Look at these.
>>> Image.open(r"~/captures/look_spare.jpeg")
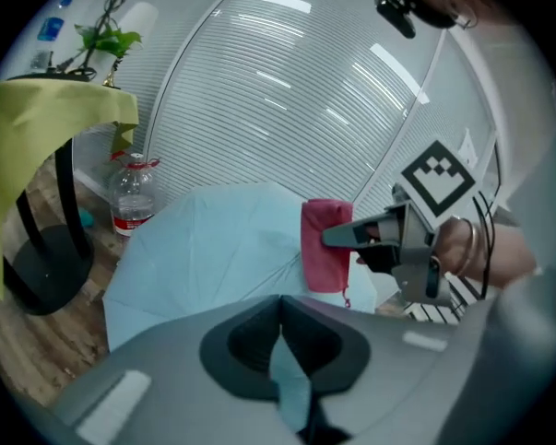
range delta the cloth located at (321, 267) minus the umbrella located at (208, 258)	-1.8 inches
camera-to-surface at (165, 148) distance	21.2 inches
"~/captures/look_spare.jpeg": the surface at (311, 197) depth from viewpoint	27.1 inches
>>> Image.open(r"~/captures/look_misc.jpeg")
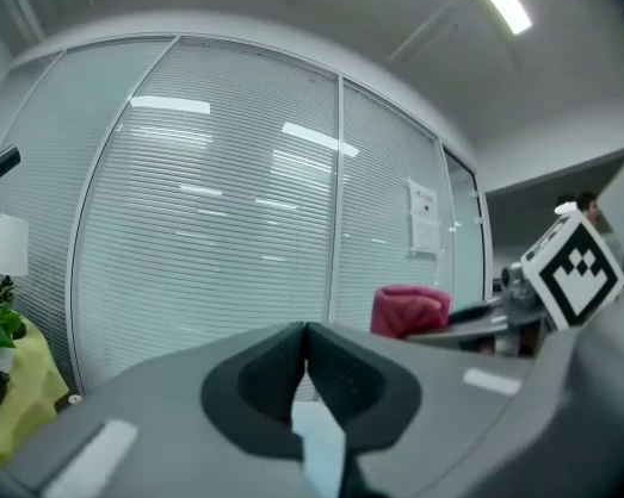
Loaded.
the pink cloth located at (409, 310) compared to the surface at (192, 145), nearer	the pink cloth located at (409, 310)
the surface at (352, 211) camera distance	36.9 inches
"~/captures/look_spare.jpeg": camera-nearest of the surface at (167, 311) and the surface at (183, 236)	the surface at (167, 311)
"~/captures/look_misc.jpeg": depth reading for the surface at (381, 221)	40.0 inches
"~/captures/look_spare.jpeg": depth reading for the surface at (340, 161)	23.9 inches
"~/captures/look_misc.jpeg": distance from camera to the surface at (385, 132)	44.1 inches
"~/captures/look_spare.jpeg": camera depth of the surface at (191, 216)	12.4 inches
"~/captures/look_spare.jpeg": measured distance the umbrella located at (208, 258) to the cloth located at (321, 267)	8.4 inches
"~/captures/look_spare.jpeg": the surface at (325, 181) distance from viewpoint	25.6 inches
